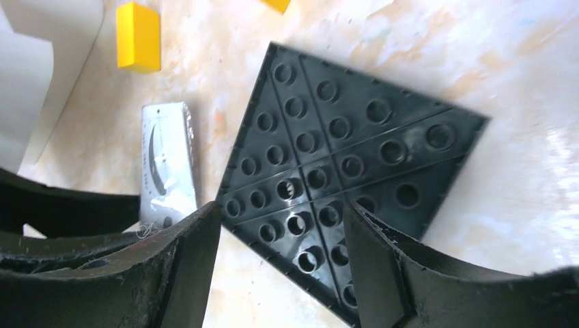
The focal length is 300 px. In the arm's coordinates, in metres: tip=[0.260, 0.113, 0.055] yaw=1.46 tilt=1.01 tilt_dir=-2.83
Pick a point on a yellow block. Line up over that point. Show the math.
Yellow block: pixel (137, 18)
Spot straight below the gripper: (313, 201)
Error right in the picture ≈ -0.150 m
Error up in the picture ≈ 0.141 m
Picture right, in the arm's axes = (cos(yaw), sin(yaw)) = (cos(1.46), sin(1.46)) = (0.111, 0.994)
Picture up, in the arm's axes = (-sin(yaw), cos(yaw)) = (-0.994, 0.111)
Move = error right * picture right + error up * picture up = -0.150 * (0.111, 0.994) + 0.141 * (-0.994, 0.111) = (-0.157, -0.133) m
Target = tip + move = (0.260, 0.113) + (-0.157, -0.133) = (0.103, -0.020) m
Length of the move = sqrt((-0.157)^2 + (-0.133)^2) = 0.206 m
Lined up already (within 0.02 m)? 0.206 >= 0.02, so no
